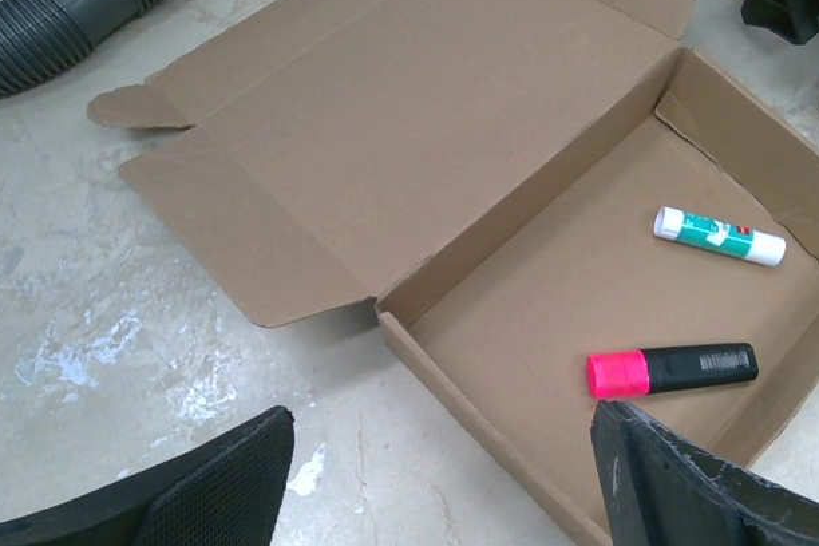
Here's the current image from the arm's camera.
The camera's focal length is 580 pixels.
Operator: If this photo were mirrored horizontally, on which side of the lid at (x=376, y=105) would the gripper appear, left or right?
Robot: left
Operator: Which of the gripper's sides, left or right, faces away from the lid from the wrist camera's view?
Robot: right
